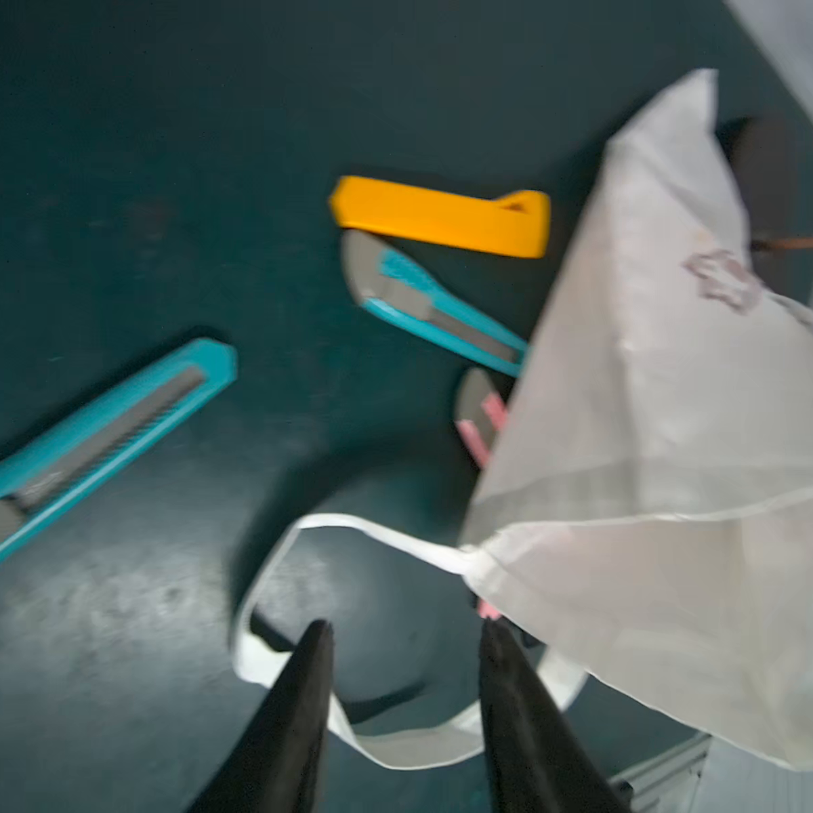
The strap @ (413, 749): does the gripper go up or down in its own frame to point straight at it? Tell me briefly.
The gripper should go down.
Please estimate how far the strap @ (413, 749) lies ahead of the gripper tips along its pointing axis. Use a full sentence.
The approach-axis offset between the TCP and the strap @ (413, 749) is 0.108 m.
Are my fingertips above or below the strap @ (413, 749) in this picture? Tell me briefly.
The fingertips appear above the strap @ (413, 749) in the picture.
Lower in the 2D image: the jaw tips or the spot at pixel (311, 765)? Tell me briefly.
In the 2D image, the spot at pixel (311, 765) appears lower than the jaw tips.
